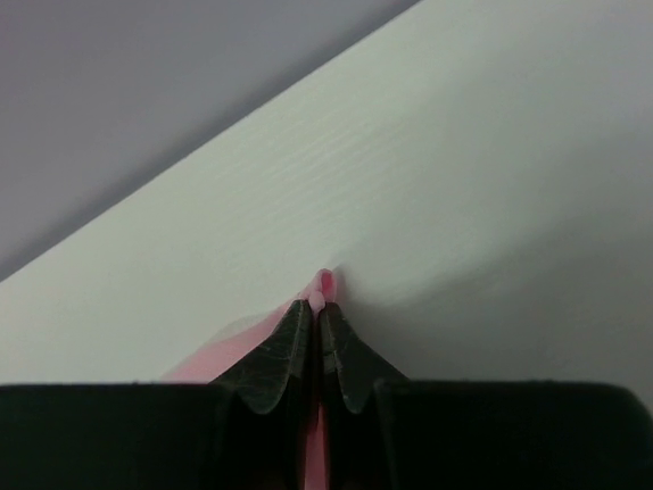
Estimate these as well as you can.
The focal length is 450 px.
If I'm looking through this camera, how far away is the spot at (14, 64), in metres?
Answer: Somewhere near 0.122 metres.
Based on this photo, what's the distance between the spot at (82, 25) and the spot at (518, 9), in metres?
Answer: The distance is about 0.126 metres.
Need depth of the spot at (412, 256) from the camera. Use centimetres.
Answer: About 14.2 centimetres.
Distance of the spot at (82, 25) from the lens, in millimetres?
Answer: Maybe 119 millimetres.
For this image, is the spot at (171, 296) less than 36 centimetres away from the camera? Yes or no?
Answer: yes
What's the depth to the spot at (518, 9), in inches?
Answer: The spot at (518, 9) sits about 5.4 inches away.
